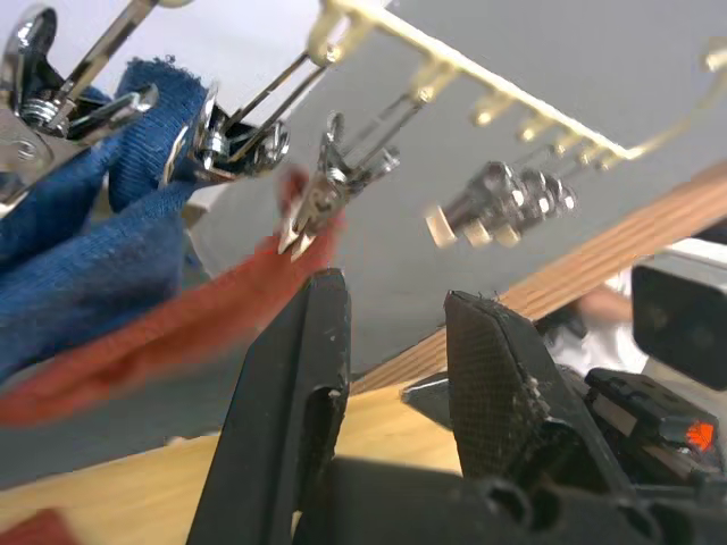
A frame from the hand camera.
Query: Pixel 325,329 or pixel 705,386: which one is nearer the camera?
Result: Pixel 325,329.
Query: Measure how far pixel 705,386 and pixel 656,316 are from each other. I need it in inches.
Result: 1.2 inches.
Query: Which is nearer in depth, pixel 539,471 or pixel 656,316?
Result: Pixel 539,471.
